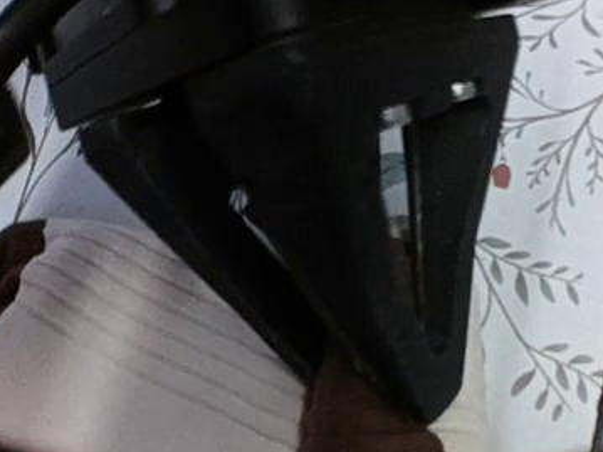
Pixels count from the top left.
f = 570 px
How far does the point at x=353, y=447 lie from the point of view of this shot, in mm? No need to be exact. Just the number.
105
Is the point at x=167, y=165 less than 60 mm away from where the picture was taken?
no
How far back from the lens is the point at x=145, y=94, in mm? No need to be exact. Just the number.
84
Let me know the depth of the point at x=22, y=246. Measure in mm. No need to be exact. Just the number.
155
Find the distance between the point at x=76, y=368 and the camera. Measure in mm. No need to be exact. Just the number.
144
